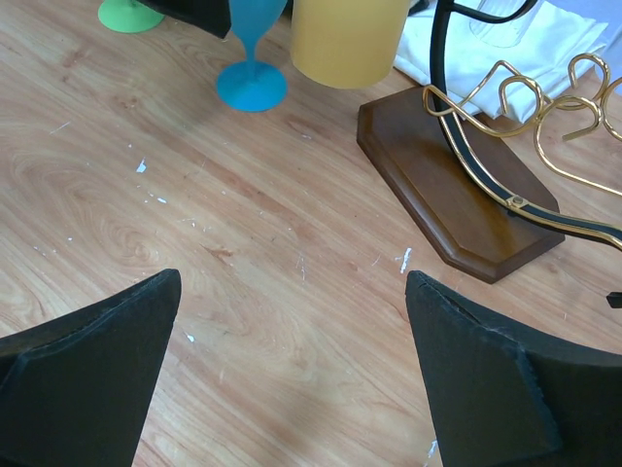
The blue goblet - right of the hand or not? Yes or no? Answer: no
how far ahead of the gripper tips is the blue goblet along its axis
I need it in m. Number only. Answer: 0.296
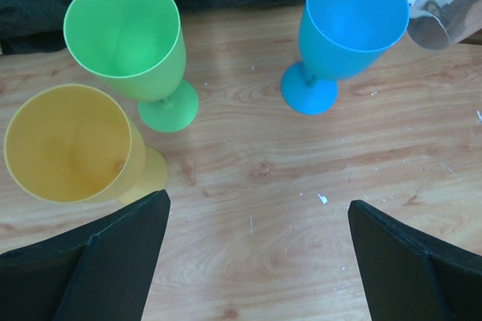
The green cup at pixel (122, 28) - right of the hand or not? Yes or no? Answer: no
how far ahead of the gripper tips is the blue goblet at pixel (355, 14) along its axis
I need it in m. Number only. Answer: 0.224
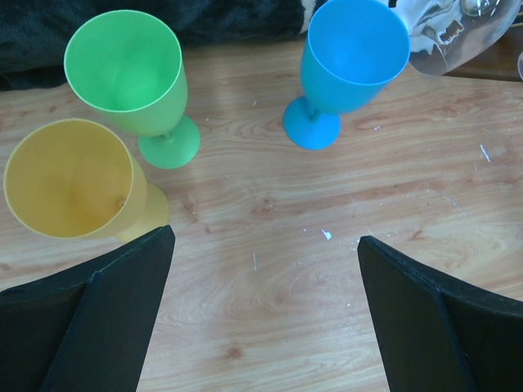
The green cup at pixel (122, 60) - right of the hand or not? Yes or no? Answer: no
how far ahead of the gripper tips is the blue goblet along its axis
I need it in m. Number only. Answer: 0.230
